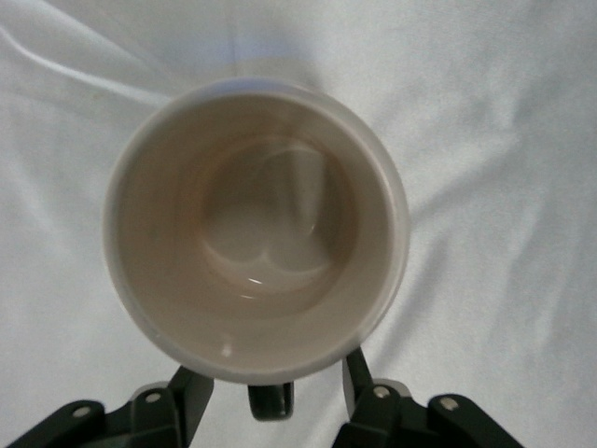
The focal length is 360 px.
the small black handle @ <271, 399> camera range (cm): 12
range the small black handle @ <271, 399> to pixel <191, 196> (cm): 8
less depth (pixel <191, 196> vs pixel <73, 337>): pixel <191, 196>
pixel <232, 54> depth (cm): 19
